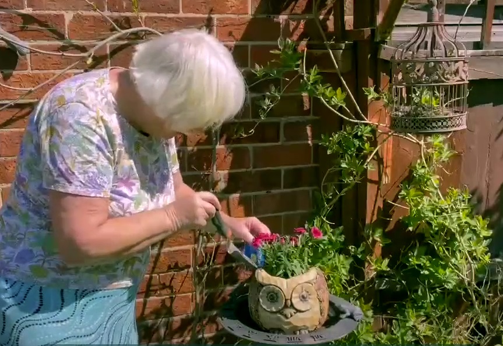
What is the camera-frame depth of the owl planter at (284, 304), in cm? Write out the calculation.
Opposite edges: (248, 300), (329, 300)
Actual size across the view ≈ 24.6 cm
Apparent size = 329 − 248 = 81 px
Focal length ≈ 600 px
Depth = focal length × actual size / apparent size = 600 × 24.6 / 81 = 182.2 cm
